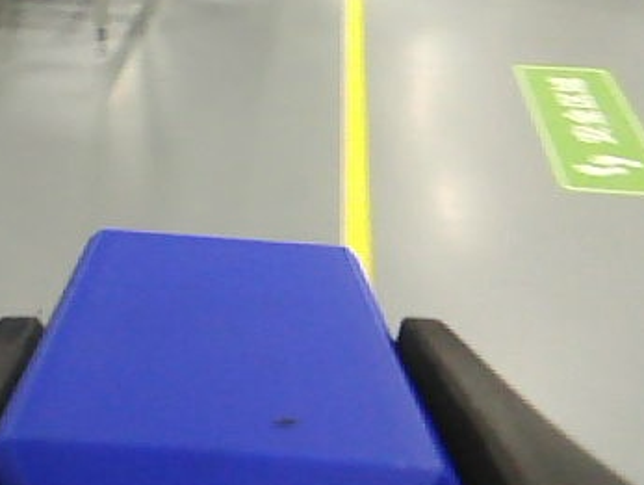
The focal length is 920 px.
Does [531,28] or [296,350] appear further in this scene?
[531,28]

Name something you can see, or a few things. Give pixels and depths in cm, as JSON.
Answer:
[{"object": "blue bin", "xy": [219, 430], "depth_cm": 9.4}]

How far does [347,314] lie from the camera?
4.87 inches

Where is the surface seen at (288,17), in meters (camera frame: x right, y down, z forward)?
(-0.110, -0.771, 3.109)

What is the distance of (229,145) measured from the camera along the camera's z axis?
7.551 ft

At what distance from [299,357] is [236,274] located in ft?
0.090

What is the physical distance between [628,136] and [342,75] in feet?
2.614

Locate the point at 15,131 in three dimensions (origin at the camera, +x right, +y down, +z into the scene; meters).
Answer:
(-0.785, -0.283, 2.286)

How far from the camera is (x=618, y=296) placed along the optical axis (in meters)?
1.899

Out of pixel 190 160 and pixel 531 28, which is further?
pixel 531 28

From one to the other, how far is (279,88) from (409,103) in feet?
1.215

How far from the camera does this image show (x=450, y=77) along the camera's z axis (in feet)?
9.067

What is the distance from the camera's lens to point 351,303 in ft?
0.422

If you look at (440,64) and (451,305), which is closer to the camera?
(451,305)

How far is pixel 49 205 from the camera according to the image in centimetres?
200.5

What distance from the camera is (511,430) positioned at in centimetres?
9.5

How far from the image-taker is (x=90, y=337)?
0.354 ft

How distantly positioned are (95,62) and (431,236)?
1.254 m
